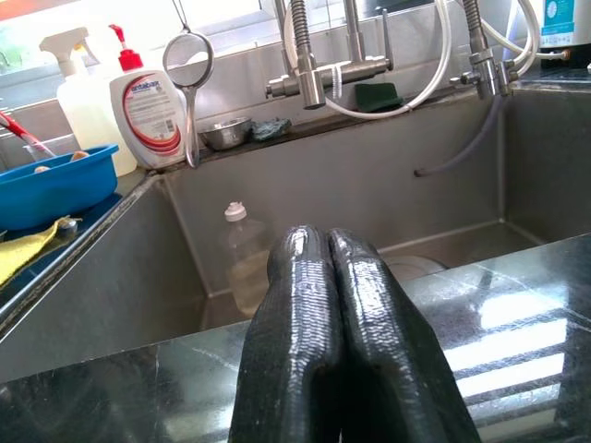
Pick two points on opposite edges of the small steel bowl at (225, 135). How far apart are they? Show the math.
Real span ≈ 7.3 cm
Edge pixels: (204, 141), (251, 128)
Apparent span = √((251 - 204)² + (141 - 128)²) = 49 px
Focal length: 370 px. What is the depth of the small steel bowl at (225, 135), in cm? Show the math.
Depth = focal length · real span / apparent span = 370 · 7.3 / 49 = 55.1 cm
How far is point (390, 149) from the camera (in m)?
0.56
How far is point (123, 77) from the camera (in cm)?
49.9
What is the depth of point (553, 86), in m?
0.45
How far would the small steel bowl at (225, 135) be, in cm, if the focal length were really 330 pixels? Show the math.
Depth = focal length · real span / apparent span = 330 · 7.3 / 49 = 49.2 cm
